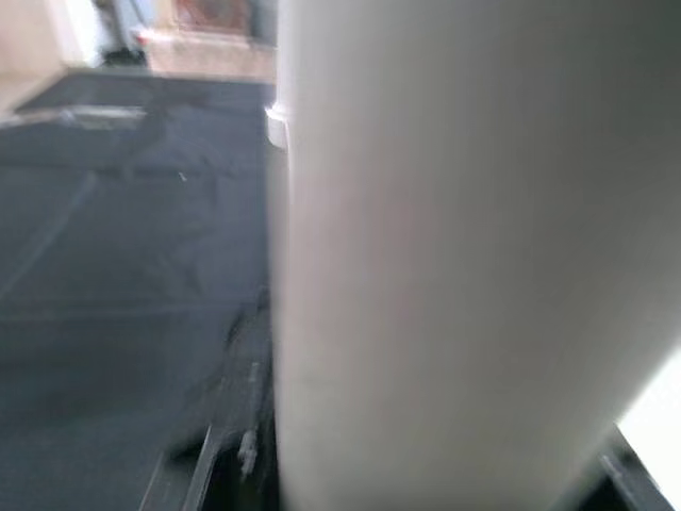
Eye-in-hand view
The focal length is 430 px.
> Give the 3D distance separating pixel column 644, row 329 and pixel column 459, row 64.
Best guess: 4.0 centimetres.
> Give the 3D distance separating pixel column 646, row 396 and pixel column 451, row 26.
Best guess: 5.7 centimetres.
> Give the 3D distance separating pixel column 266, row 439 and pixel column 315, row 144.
Best guess: 4.1 centimetres.
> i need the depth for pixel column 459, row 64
Pixel column 459, row 64 sits about 3.9 centimetres away.
